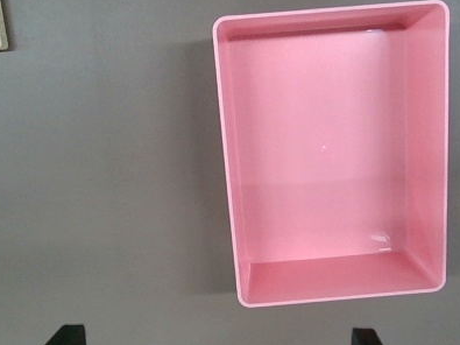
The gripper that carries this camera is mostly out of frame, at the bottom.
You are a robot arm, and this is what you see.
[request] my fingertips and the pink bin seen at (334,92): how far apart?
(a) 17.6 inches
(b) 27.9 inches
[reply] (a)
